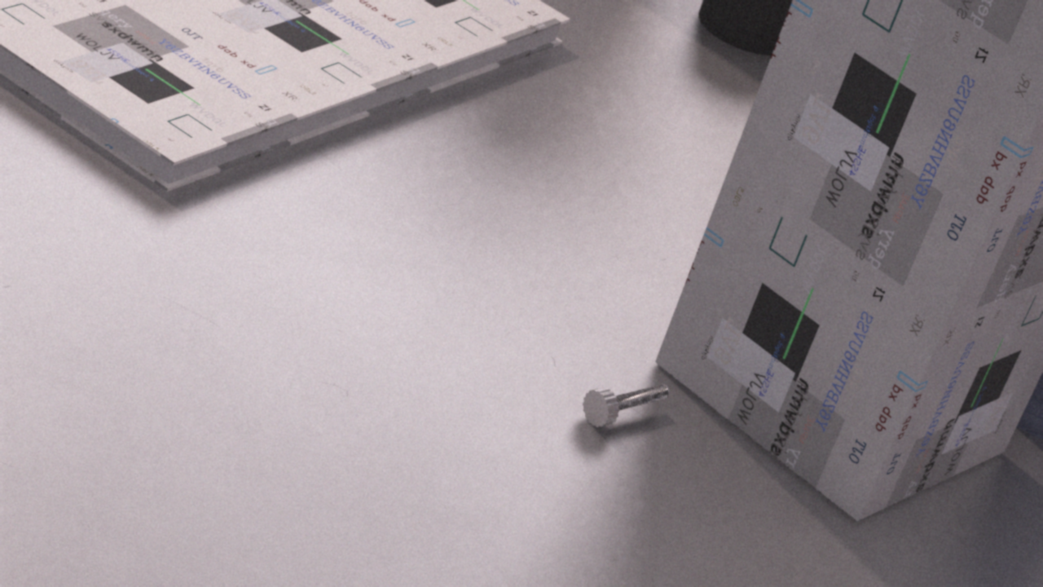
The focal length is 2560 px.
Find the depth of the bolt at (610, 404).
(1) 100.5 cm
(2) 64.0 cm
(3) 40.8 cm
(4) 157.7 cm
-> 2
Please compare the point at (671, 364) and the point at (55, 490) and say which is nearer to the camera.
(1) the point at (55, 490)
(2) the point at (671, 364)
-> 1
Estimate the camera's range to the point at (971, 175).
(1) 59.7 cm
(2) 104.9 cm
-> 1
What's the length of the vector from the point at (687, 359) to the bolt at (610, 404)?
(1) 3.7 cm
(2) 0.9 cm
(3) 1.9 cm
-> 1
